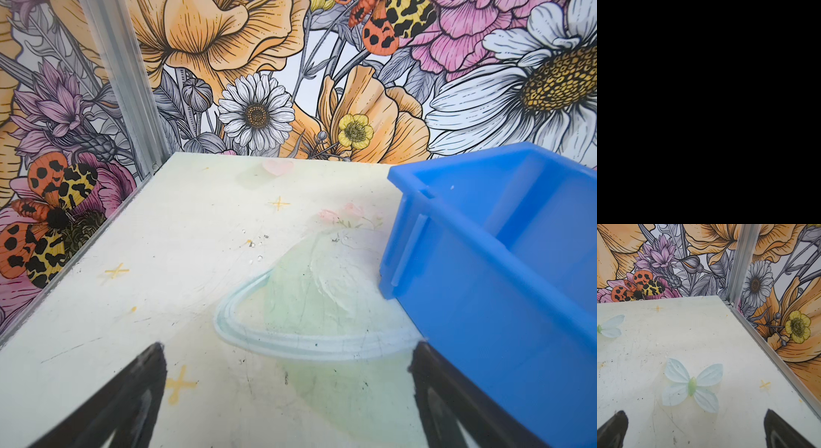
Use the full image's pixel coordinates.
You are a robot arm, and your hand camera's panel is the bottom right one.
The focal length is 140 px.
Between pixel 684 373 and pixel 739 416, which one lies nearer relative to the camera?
pixel 739 416

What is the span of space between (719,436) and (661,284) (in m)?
0.376

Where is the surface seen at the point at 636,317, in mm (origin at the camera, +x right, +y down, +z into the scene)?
(-175, -41, 317)

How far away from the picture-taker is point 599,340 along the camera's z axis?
25.4 centimetres

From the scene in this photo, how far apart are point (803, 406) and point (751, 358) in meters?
0.098

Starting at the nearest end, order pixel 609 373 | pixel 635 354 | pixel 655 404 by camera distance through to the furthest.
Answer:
pixel 655 404, pixel 609 373, pixel 635 354

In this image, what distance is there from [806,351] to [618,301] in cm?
48.4

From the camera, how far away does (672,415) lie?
0.590 feet

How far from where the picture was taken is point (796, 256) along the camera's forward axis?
0.971 ft

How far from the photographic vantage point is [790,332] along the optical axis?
1.080ft

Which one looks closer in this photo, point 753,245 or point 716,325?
point 716,325

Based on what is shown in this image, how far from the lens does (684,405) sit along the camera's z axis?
7.57 inches

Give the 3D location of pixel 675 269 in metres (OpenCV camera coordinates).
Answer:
(-0.098, -0.176, 0.388)

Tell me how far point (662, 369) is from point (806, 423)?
0.220m

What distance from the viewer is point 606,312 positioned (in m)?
0.317

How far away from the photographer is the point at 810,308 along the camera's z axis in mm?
284

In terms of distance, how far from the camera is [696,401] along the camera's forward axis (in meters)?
0.198

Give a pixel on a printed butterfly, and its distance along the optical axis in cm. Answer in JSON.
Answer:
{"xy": [644, 285], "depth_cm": 38.4}
